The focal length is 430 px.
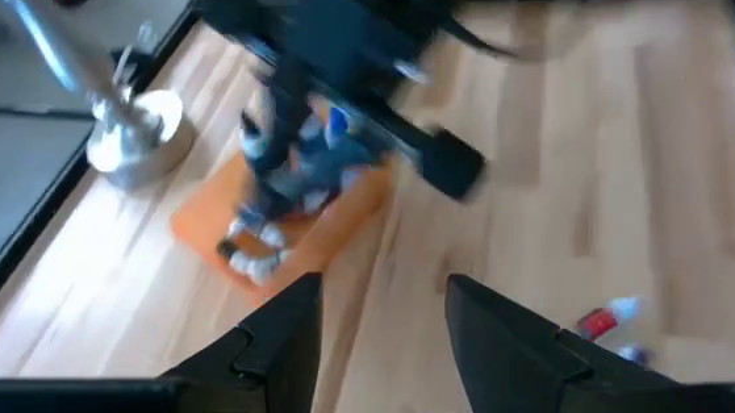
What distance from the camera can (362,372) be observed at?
13.94 inches

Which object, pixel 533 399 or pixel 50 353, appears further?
pixel 50 353

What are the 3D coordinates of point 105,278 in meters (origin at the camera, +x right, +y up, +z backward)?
(-0.289, -0.079, -0.454)

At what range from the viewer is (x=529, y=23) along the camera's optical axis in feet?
1.89

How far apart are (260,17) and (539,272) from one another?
0.30m

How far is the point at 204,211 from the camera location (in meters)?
0.39

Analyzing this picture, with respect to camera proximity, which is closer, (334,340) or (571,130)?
(334,340)

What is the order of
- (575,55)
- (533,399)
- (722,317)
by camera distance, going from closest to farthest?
(533,399) < (722,317) < (575,55)

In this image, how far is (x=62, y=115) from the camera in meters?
2.19

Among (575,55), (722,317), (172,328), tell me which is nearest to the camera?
(722,317)

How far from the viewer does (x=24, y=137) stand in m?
2.16

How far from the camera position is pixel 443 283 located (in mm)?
380

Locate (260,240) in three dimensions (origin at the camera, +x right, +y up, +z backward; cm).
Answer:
(-10.2, -3.2, -40.3)

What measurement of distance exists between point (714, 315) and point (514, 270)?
0.15 meters

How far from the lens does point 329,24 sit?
0.744 ft

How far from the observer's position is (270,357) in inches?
2.42

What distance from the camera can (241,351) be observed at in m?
0.06

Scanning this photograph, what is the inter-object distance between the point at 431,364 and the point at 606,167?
25.8 cm

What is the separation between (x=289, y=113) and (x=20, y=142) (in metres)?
2.55

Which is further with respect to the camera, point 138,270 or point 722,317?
point 138,270

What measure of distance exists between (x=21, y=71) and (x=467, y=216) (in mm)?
3173

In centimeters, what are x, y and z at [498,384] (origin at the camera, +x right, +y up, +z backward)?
(2.4, -3.3, -7.8)

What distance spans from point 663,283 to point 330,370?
0.28 meters
